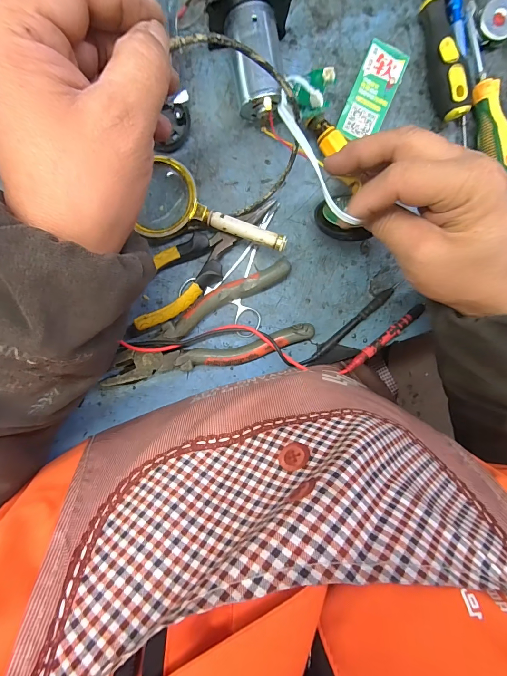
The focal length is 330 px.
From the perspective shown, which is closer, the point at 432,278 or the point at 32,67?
the point at 32,67

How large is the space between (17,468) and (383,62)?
0.434 m

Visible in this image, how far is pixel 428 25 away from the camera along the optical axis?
299mm

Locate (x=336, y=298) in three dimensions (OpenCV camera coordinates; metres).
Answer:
(0.080, -0.038, 0.322)

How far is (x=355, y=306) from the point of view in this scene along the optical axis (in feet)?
1.062

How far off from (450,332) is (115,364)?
277mm

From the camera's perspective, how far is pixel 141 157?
6.27 inches

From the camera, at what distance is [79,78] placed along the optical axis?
14.7 cm

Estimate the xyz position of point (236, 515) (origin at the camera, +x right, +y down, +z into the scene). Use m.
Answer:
(-0.008, 0.086, 0.162)

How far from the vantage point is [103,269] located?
156 millimetres

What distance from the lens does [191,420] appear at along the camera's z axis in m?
0.223

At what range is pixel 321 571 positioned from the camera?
116mm

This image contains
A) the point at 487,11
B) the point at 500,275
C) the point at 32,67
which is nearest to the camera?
the point at 32,67

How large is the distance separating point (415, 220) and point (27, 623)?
0.940 feet

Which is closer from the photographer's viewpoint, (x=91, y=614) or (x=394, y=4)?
(x=91, y=614)

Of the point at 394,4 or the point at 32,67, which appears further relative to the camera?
the point at 394,4

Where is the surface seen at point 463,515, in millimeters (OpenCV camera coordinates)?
(105, 89, 167)

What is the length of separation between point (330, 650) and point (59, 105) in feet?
0.776

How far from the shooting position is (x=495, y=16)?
301 mm

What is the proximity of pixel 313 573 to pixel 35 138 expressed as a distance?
20.0 centimetres

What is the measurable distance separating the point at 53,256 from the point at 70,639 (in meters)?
0.153

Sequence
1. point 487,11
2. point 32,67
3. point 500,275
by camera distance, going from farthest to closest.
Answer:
point 487,11
point 500,275
point 32,67

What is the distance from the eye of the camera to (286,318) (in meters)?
0.318
